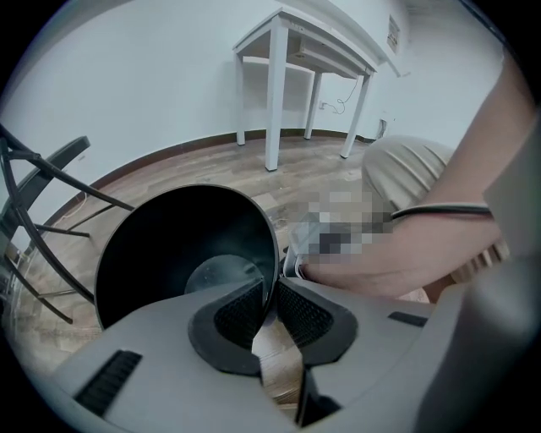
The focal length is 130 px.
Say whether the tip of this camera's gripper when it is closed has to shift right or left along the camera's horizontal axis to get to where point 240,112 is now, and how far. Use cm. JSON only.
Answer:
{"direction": "left", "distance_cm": 24.2}

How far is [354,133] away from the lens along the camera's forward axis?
31.31 inches

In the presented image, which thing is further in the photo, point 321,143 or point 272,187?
point 321,143

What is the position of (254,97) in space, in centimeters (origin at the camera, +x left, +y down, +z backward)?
(14.0, -97.9, -82.5)

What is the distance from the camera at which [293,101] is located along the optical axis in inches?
38.18

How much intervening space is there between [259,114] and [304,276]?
1.27m

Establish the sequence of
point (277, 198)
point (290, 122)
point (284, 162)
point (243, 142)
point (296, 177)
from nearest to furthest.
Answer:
1. point (277, 198)
2. point (296, 177)
3. point (284, 162)
4. point (243, 142)
5. point (290, 122)

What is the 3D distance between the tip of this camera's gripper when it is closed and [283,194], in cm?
48.8

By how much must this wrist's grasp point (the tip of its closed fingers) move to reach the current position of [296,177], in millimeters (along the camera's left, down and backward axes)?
(-130, -268, -564)

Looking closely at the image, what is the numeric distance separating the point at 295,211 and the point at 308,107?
128.8 cm

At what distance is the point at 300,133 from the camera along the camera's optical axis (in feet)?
4.10

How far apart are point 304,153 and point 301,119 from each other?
578 millimetres

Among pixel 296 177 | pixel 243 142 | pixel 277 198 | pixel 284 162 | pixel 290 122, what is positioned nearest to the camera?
pixel 277 198

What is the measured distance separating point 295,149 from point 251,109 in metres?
0.52

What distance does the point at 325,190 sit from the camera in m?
0.58

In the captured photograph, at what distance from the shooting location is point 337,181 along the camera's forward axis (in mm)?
653

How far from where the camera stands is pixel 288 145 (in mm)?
1032

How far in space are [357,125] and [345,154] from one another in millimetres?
256

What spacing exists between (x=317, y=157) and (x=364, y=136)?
1644mm

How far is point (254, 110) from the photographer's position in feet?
2.99

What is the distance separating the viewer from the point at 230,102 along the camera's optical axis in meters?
0.78

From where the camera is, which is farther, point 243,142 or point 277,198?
point 243,142

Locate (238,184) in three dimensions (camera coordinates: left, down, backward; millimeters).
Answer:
(157, -154, -603)

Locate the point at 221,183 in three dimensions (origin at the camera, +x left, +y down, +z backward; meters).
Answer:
(0.249, -0.162, -0.604)

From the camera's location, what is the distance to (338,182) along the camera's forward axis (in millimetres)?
642

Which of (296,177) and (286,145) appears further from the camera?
(286,145)
